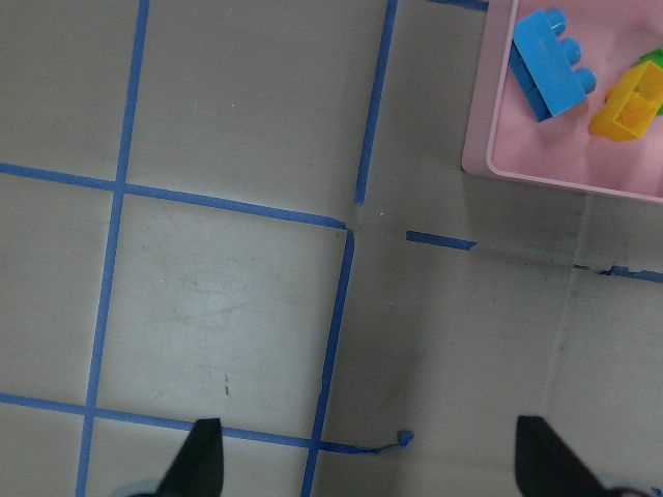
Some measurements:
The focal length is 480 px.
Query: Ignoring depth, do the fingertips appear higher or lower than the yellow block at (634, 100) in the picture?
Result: lower
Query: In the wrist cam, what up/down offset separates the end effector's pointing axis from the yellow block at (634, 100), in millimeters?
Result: 163 up
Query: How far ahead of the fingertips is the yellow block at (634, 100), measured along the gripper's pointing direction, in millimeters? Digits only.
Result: 305
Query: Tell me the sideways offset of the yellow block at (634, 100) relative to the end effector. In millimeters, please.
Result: 263 right
